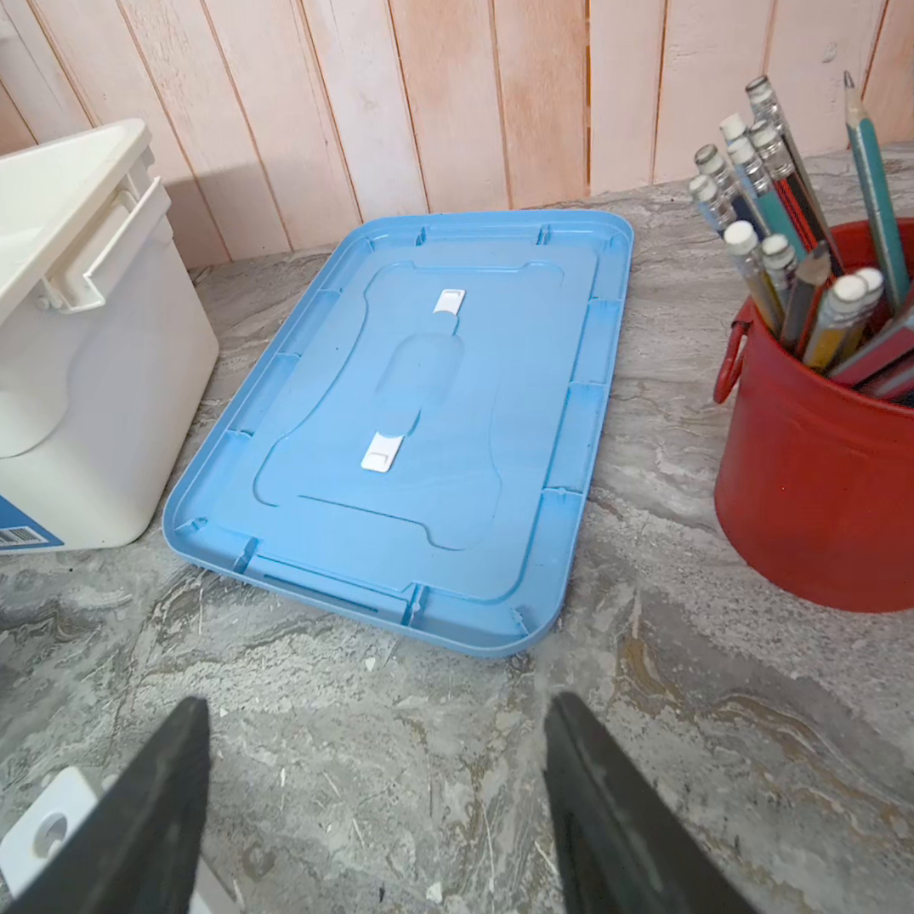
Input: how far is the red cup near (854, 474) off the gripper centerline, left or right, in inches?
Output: 6.4 inches right, more or less.
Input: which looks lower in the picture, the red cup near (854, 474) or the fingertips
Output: The fingertips are lower in the picture.
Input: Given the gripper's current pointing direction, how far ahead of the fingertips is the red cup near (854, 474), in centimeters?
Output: About 9.6 centimeters, forward only.
